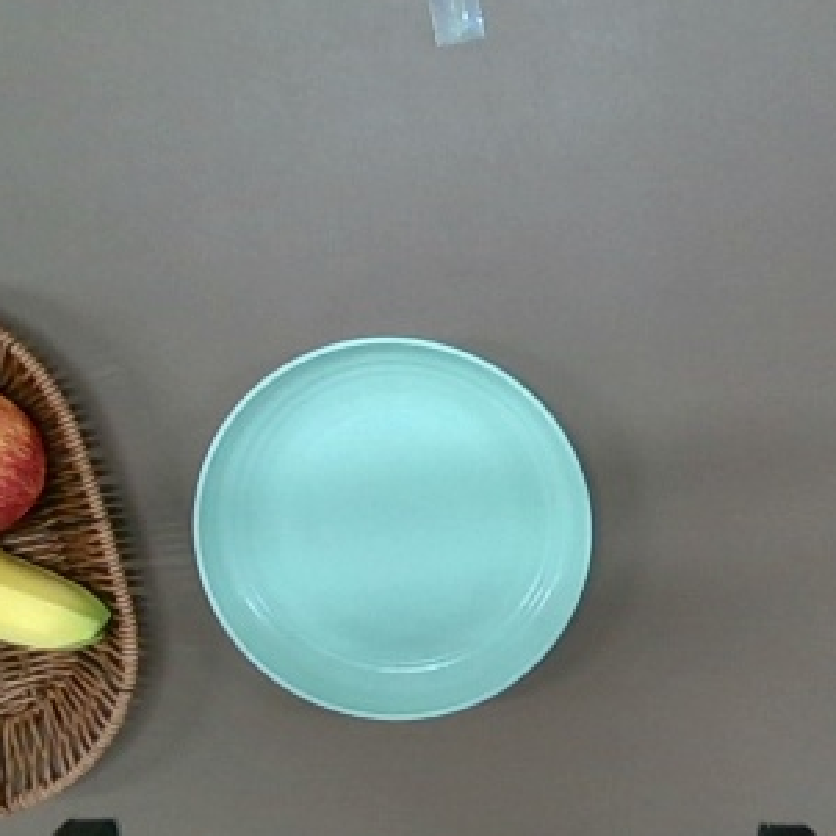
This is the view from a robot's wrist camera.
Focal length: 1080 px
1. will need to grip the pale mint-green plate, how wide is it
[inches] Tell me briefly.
About 7.8 inches, judging by the image.
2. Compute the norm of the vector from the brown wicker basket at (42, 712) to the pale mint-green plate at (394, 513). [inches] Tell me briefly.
About 8.6 inches.
